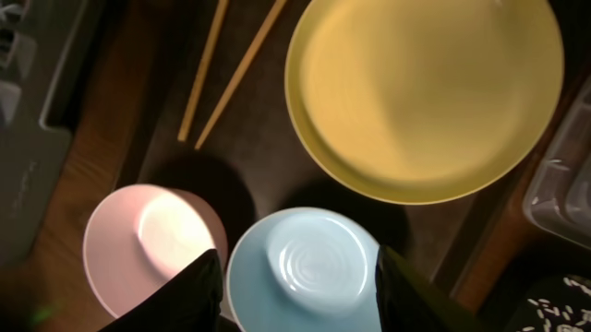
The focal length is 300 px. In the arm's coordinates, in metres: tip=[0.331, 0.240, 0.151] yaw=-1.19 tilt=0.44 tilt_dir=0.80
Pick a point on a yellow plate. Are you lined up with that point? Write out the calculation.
Yellow plate: at (423, 77)
Spot straight below the gripper: (328, 201)
Error right in the image ≈ 0.072 m
Error up in the image ≈ 0.098 m
Image right, in the arm's axes = (cos(yaw), sin(yaw)) = (cos(-1.19), sin(-1.19)) = (0.372, -0.928)
Image up, in the arm's axes = (-sin(yaw), cos(yaw)) = (0.928, 0.372)
Move = error right * image right + error up * image up = 0.072 * (0.372, -0.928) + 0.098 * (0.928, 0.372) = (0.118, -0.030) m
Target = tip + move = (0.331, 0.240) + (0.118, -0.030) = (0.449, 0.210) m
Distance to move = sqrt(0.118^2 + (-0.030)^2) = 0.122 m
Lined up (within 0.02 m)? 0.122 >= 0.02, so no
